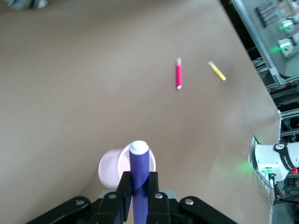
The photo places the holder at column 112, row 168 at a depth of 37.1 centimetres.
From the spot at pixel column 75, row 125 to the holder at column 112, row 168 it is 11.9 centimetres.
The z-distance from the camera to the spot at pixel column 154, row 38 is 59.7 centimetres.
